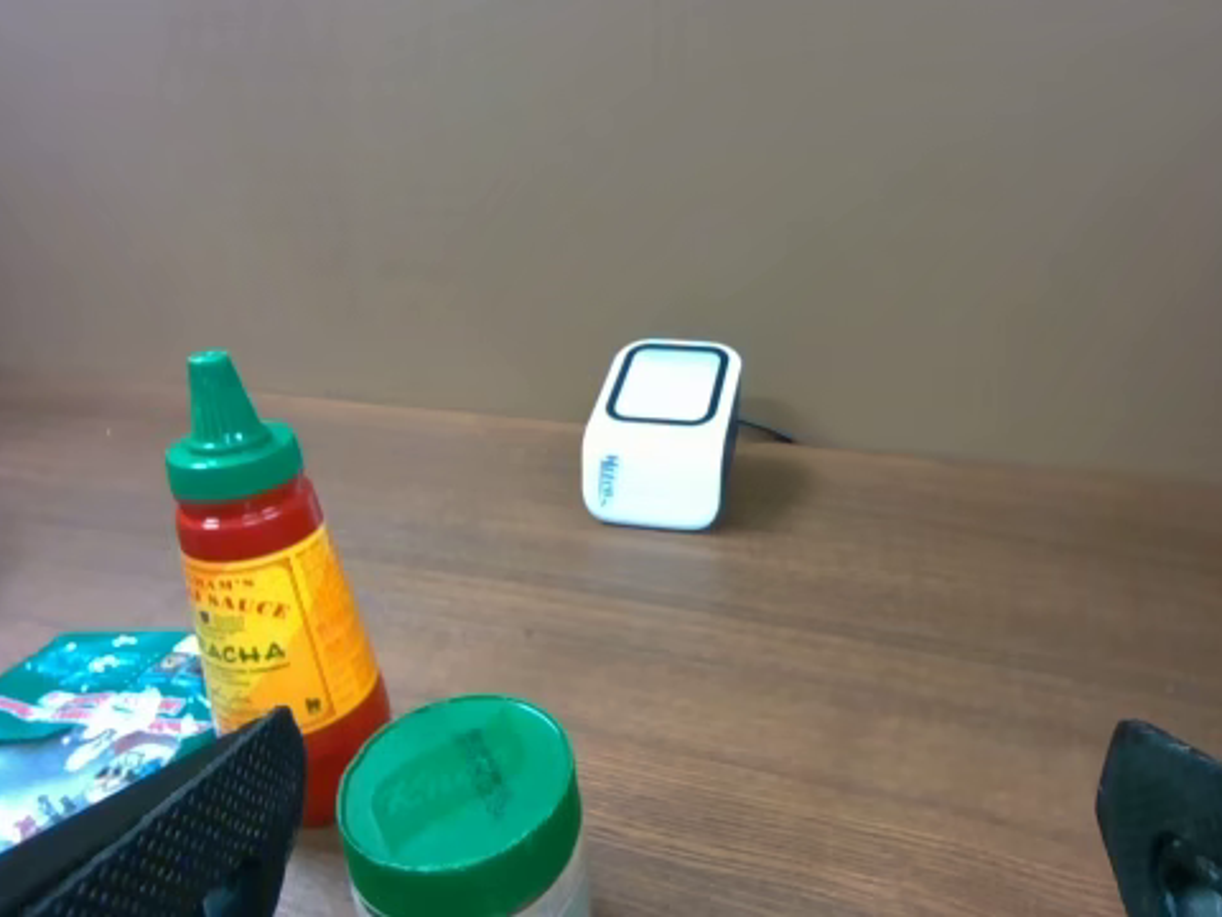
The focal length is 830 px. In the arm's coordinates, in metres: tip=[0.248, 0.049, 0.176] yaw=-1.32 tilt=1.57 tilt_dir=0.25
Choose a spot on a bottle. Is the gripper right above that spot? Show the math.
Bottle: at (283, 638)
Going straight down, the gripper lands: below the picture
Offset right in the picture ≈ -0.143 m
Offset up in the picture ≈ 0.158 m
Picture right, in the arm's axes = (cos(yaw), sin(yaw)) = (cos(-1.32), sin(-1.32)) = (0.248, -0.969)
Picture up, in the arm's axes = (-sin(yaw), cos(yaw)) = (0.969, 0.248)
Move = offset right * picture right + offset up * picture up = -0.143 * (0.248, -0.969) + 0.158 * (0.969, 0.248) = (0.118, 0.178) m
Goal = tip + move = (0.248, 0.049) + (0.118, 0.178) = (0.366, 0.227) m
Length of the move = sqrt(0.118^2 + 0.178^2) = 0.214 m
Lined up (within 0.02 m)? 0.214 >= 0.02, so no
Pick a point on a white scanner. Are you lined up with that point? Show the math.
White scanner: at (663, 429)
Going straight down, the gripper lands: below the picture
Offset right in the picture ≈ -0.026 m
Offset up in the picture ≈ 0.404 m
Picture right, in the arm's axes = (cos(yaw), sin(yaw)) = (cos(-1.32), sin(-1.32)) = (0.248, -0.969)
Picture up, in the arm's axes = (-sin(yaw), cos(yaw)) = (0.969, 0.248)
Move = offset right * picture right + offset up * picture up = -0.026 * (0.248, -0.969) + 0.404 * (0.969, 0.248) = (0.385, 0.125) m
Goal = tip + move = (0.248, 0.049) + (0.385, 0.125) = (0.633, 0.174) m
Length of the move = sqrt(0.385^2 + 0.125^2) = 0.405 m
Lined up (within 0.02 m)? 0.405 >= 0.02, so no
